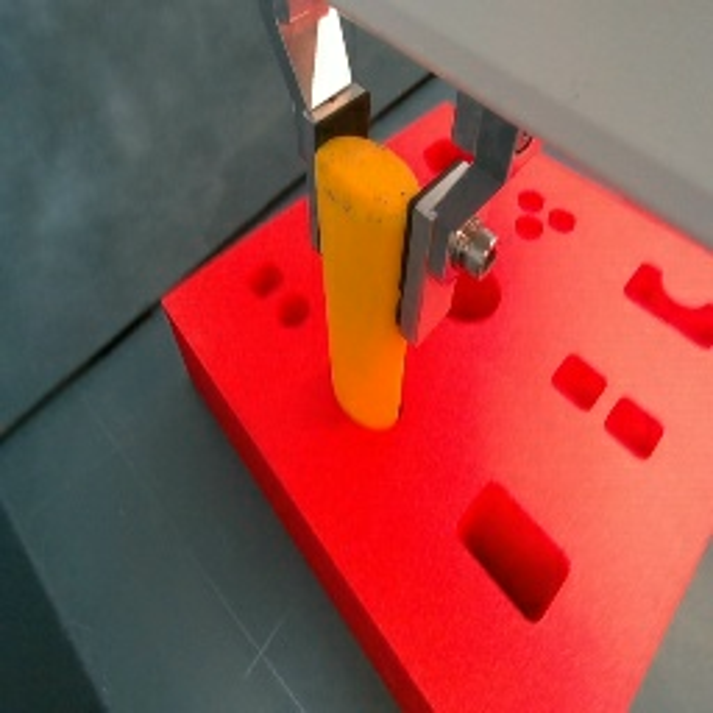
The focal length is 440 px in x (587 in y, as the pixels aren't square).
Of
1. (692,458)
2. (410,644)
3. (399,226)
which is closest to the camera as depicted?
(399,226)

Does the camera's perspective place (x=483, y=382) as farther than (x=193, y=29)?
No

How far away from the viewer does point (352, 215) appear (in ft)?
0.389

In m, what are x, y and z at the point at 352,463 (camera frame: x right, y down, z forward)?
(0.002, 0.032, 0.180)

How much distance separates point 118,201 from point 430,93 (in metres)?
0.305

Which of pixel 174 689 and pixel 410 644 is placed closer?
pixel 410 644

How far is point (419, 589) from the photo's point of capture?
0.155m

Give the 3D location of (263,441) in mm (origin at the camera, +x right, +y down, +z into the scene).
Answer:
(-37, 26, 188)

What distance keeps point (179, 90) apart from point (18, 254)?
0.135 metres

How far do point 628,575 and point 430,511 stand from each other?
0.070 m

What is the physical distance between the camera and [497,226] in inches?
9.85

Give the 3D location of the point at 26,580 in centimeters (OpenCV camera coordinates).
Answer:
(-15.2, 7.9, 20.4)

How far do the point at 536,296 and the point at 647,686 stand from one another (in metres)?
0.136

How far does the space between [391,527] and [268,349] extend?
0.089m

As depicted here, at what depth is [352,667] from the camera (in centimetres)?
18.7

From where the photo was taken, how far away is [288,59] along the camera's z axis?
0.121m

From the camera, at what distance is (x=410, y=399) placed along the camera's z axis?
19.4 centimetres

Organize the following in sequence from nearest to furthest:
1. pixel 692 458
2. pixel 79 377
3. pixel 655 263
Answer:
pixel 692 458
pixel 655 263
pixel 79 377

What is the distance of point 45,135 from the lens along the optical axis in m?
0.268

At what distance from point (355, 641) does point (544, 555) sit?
85mm

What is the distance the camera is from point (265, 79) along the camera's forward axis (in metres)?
0.347

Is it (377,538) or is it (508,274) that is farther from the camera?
(508,274)

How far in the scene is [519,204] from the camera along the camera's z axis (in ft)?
0.876
